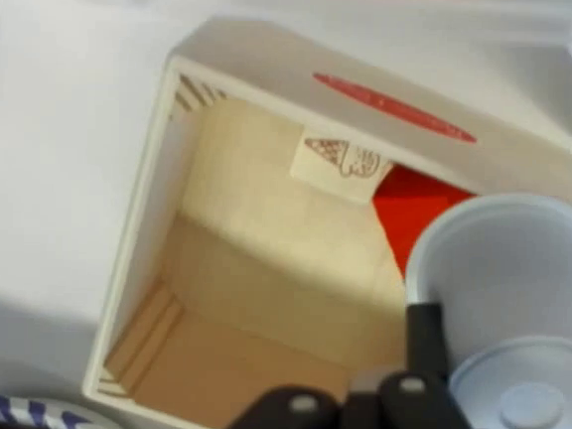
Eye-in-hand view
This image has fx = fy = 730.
[request] What's the depth to the spot at 273,76?
[reply] Somewhere near 21.7 cm.
[request] ok so the spot at 27,392 and the spot at 285,68, which one is further away from the camera in this shot
[reply] The more distant is the spot at 27,392.
[request] Taking the spot at 363,101 as the reference, how far behind it is the spot at 216,135 in depth?
[reply] Approximately 5.6 cm.
[request] Can you tell how far the spot at 422,407 is from the camera?
[reply] 11.6 cm from the camera.
[request] What depth would a depth sensor at the camera report for the spot at 436,232?
[reply] I'd estimate 17.4 cm.
